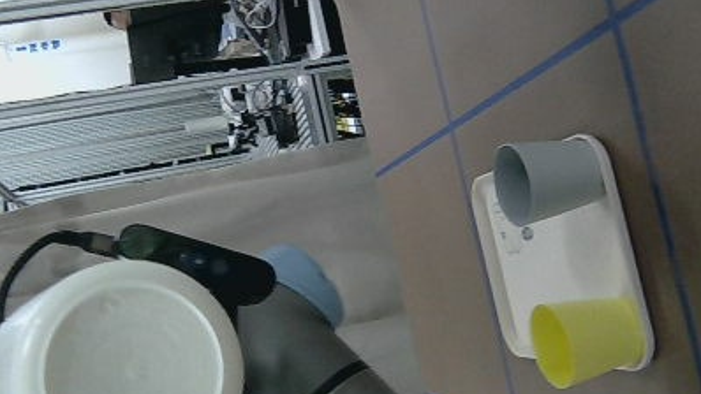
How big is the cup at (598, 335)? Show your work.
Actual span ≈ 9.4 cm
Edges: (536, 350), (641, 326)
Span in pixels = √((641 − 536)² + (350 − 326)²) = 108 px
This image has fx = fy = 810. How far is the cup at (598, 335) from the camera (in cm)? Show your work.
Distance from the camera = focal length × actual span ÷ span in pixels = 810 × 9.4 ÷ 108 = 70.5 cm
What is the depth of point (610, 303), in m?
0.73
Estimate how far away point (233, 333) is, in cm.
33.2
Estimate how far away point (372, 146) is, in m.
1.46
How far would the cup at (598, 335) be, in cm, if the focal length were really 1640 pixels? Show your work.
Distance from the camera = focal length × actual span ÷ span in pixels = 1640 × 9.4 ÷ 108 = 142.7 cm
